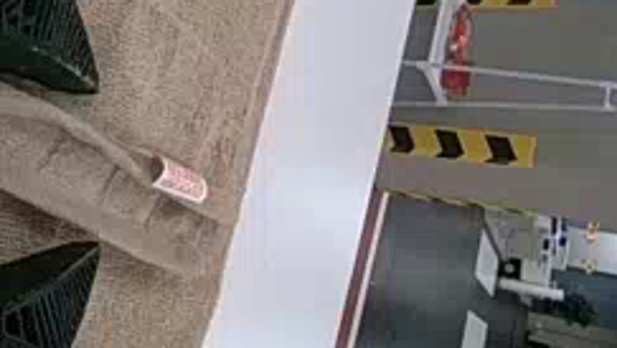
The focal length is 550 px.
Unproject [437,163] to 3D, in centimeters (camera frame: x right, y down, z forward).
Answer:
(52.2, -4.2, 225.4)

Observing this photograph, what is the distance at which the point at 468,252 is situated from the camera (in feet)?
18.637

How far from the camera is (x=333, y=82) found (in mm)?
409

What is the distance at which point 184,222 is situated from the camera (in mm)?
243

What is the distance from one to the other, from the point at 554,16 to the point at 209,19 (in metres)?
2.156

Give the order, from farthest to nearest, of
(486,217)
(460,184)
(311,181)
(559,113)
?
(486,217) → (460,184) → (559,113) → (311,181)

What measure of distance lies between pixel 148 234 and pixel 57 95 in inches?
2.67

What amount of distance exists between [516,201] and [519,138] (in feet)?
1.934

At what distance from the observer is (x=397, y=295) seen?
3664 mm

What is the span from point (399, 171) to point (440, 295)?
8.596 ft

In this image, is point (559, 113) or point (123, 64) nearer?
point (123, 64)

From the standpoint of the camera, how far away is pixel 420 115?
7.026 feet

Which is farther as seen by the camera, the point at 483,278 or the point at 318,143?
the point at 483,278

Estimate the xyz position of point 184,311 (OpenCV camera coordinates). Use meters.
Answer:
(-0.062, 0.068, 0.271)

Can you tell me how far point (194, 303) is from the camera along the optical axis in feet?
0.903

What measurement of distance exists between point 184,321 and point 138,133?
0.336 ft

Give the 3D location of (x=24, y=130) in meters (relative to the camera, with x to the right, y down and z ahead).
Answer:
(-0.095, -0.014, 0.180)

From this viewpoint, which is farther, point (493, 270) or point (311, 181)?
point (493, 270)

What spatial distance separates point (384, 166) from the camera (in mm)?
2488

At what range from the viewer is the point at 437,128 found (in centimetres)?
212.0

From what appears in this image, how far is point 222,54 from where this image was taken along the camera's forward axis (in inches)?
10.21

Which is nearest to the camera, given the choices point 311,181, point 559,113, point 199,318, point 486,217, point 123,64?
point 123,64

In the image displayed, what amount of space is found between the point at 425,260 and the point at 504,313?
571.9 cm
